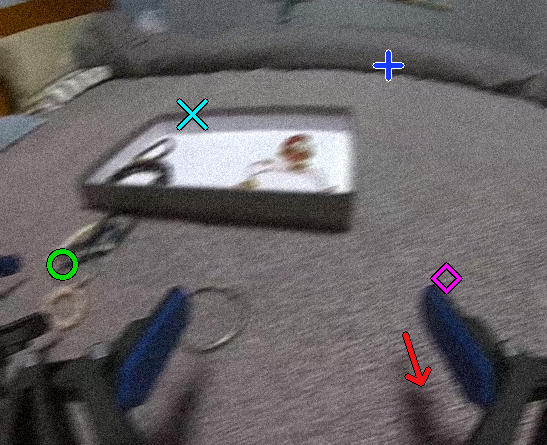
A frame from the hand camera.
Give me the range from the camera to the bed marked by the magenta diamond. About 6.6 inches
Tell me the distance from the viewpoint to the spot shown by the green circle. About 8.6 inches
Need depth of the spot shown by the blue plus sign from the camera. About 24.6 inches
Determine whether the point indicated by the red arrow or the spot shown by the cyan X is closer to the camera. The point indicated by the red arrow
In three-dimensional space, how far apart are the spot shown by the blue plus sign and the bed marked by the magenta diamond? About 26.2 inches
